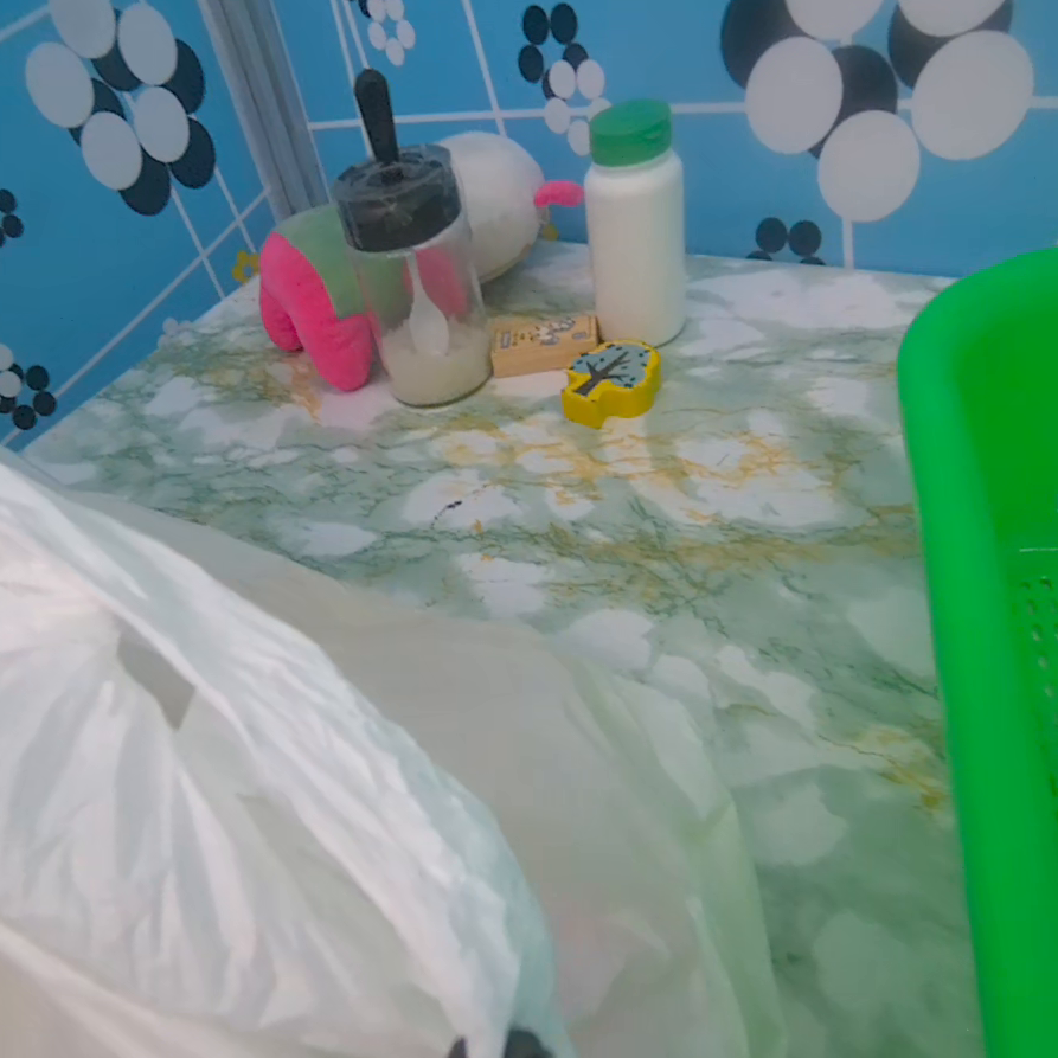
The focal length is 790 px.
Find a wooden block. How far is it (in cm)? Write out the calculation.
Pixel: (533, 346)
Edges: (492, 348), (599, 340)
Size in the image = √((599 − 492)² + (348 − 340)²) = 107 px
True size ≈ 6.0 cm
Depth = focal length × true size ÷ size in the image = 790 × 6.0 ÷ 107 = 44.3 cm
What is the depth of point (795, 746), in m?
0.270
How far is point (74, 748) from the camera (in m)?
0.103
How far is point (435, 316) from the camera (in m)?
0.420
